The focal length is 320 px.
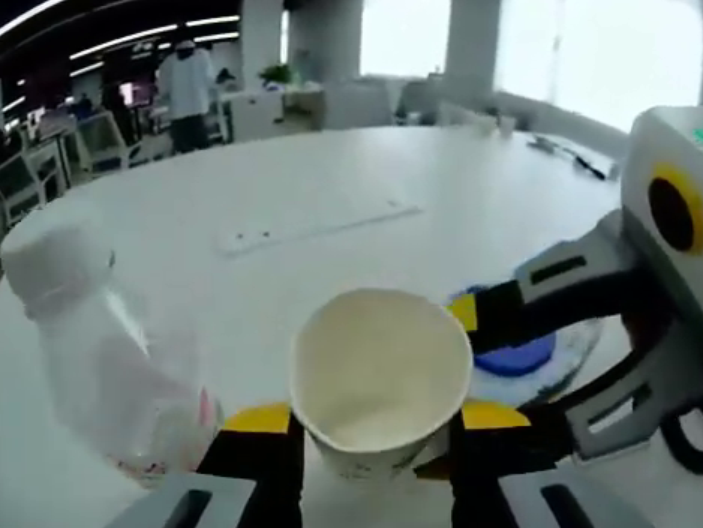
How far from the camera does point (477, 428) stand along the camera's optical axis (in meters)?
0.079

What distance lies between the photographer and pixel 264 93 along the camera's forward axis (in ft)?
8.765

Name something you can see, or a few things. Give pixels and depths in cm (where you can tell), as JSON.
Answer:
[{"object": "clear plastic bottle", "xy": [104, 348]}, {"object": "round white table", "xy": [303, 206], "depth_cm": 47.2}]

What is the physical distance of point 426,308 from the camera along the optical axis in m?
0.132

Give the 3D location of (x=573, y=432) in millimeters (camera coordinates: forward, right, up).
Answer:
(82, 80, -61)

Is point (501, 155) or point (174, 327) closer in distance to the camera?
point (174, 327)

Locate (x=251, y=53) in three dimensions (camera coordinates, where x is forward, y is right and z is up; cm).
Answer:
(445.7, -178.1, 366.2)

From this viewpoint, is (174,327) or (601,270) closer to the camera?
(601,270)

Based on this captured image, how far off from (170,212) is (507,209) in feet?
1.864

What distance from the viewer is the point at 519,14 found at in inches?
69.25

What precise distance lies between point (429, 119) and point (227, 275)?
2.052 metres

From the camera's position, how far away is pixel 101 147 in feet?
5.825

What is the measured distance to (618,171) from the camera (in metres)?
0.865

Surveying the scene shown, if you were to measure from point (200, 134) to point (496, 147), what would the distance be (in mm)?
2325

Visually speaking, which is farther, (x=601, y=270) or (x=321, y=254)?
(x=321, y=254)

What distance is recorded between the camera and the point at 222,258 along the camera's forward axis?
0.351 m

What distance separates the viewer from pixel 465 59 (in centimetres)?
246.2

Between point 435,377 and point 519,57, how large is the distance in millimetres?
2917
